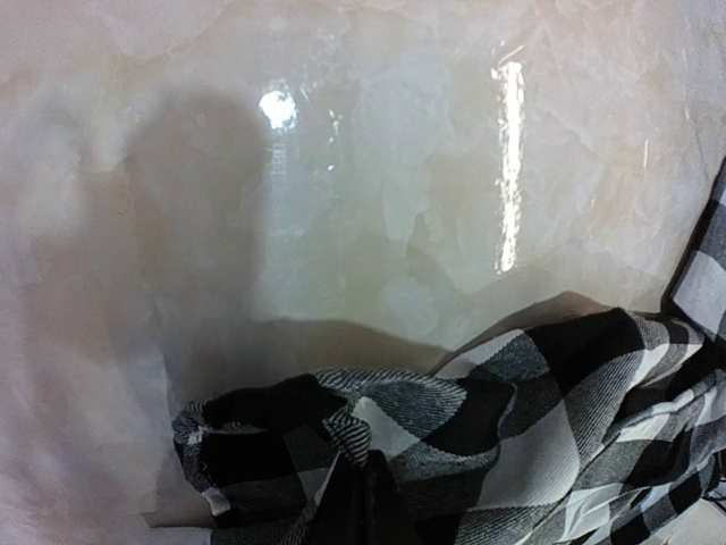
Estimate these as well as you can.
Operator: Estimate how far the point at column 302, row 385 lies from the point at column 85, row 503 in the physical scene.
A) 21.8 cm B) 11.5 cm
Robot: B
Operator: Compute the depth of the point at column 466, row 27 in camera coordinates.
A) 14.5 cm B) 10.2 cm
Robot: B
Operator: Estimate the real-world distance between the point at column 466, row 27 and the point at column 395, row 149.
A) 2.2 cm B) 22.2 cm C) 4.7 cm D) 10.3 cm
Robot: C
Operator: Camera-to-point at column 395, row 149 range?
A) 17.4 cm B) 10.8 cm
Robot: B
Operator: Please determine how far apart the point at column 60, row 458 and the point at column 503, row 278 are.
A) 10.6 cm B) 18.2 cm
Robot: B
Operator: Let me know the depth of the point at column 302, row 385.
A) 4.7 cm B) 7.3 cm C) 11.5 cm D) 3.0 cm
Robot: C
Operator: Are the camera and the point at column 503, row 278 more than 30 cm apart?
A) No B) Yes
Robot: A
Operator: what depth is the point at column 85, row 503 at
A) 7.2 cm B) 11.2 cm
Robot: B
